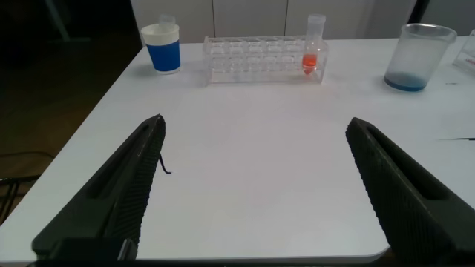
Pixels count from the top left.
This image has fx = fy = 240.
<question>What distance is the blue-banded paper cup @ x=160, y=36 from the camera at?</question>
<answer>approx. 47.7 centimeters</answer>
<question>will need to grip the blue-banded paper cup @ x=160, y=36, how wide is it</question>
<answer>approx. 6.4 centimeters</answer>
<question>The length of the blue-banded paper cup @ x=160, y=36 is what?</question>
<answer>approx. 10.4 centimeters</answer>
